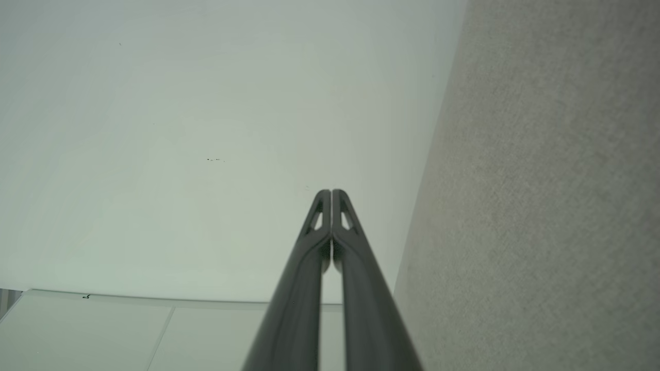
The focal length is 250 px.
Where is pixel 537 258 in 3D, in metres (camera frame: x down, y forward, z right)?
(0.053, 0.171, 0.146)

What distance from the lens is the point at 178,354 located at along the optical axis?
75.4 centimetres

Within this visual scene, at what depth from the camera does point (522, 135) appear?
185 mm

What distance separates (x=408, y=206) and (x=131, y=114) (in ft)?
2.523

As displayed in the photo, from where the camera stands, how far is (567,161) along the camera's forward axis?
0.148 meters

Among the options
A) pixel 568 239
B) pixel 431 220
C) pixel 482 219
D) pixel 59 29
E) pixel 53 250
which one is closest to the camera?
pixel 568 239

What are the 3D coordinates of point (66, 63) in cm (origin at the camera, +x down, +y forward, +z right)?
(-26.8, 53.1, -58.9)

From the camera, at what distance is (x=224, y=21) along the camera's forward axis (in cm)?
49.4

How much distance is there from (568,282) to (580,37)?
0.480 ft

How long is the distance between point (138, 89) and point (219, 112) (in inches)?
7.32

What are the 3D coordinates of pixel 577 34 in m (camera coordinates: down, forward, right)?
(-0.088, 0.140, 0.147)

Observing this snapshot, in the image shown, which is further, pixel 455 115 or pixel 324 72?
pixel 324 72

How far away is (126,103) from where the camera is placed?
1.926ft

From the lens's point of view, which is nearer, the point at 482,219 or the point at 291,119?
the point at 482,219

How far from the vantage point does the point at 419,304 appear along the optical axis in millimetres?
415

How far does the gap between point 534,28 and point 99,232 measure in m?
1.151

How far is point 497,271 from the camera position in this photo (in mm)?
213

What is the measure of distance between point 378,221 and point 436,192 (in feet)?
1.492

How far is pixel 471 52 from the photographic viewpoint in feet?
0.860

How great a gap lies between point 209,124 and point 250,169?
0.493ft

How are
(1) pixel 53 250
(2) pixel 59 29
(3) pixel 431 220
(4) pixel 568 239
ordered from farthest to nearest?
(1) pixel 53 250 > (2) pixel 59 29 > (3) pixel 431 220 > (4) pixel 568 239

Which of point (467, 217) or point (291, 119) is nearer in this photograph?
point (467, 217)

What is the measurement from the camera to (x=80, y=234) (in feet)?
2.657
